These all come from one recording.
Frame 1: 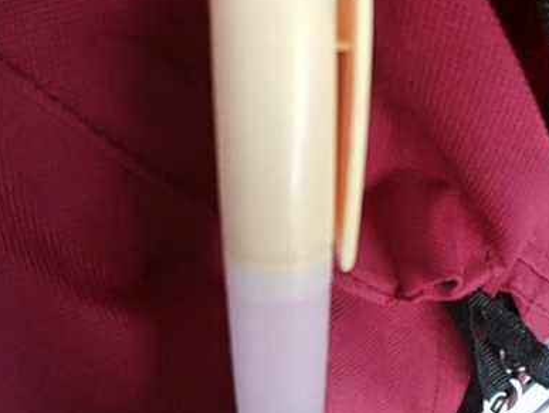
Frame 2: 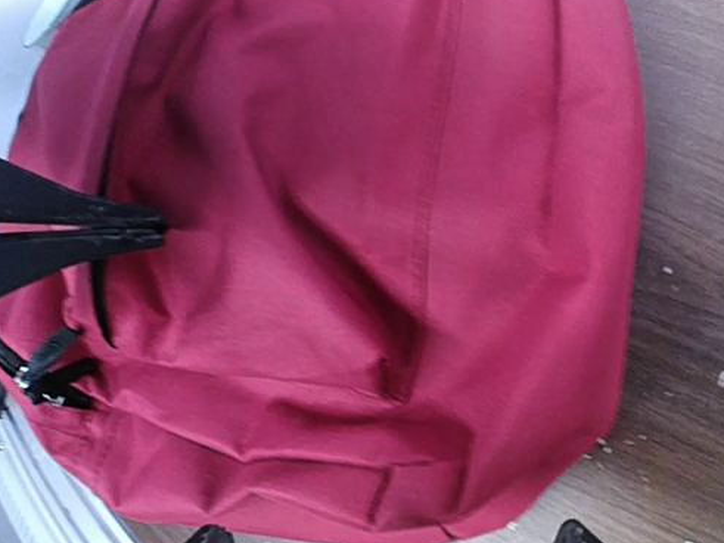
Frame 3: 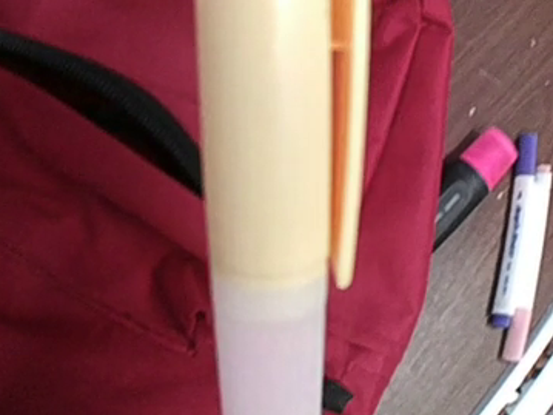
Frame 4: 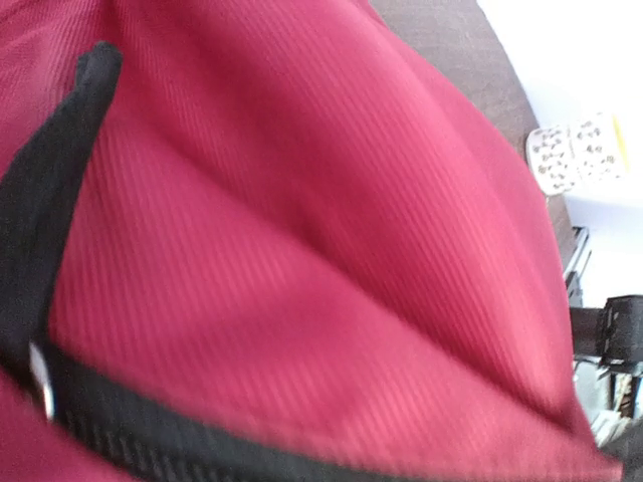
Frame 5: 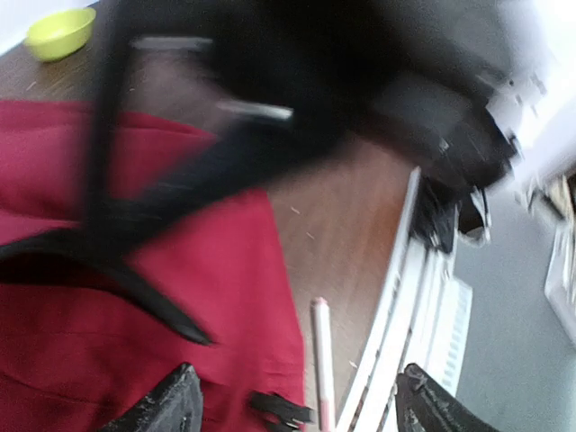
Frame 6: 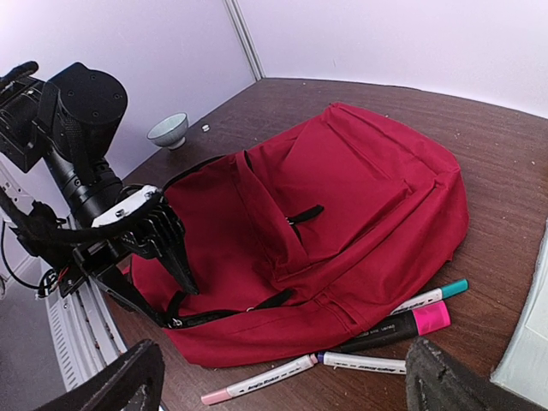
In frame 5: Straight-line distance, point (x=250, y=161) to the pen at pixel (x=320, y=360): 22.8 cm.
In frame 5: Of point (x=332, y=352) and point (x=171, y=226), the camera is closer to point (x=171, y=226).
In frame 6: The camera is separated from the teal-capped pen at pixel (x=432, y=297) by 24.4 cm.
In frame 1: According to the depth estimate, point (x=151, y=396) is 9.5 cm from the camera.
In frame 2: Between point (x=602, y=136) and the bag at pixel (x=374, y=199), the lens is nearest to point (x=602, y=136).
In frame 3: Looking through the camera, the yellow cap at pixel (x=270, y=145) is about 5.0 cm away.
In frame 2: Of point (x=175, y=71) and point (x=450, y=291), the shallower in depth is point (x=450, y=291).
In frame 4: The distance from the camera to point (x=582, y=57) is 32.1 cm.
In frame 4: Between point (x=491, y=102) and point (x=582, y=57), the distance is 18.8 cm.
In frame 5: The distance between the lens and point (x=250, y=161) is 6.6 cm.
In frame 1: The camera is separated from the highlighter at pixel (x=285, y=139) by 5.2 cm.
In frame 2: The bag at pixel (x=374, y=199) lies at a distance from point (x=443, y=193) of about 2.1 cm.
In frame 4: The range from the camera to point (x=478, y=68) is 32.4 cm.
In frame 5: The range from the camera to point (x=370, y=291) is 30.2 cm.
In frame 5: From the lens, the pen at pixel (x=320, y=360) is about 24.8 cm away.
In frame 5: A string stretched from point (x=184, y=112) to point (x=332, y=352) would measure 31.6 cm.
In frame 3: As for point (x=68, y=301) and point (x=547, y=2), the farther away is point (x=547, y=2).
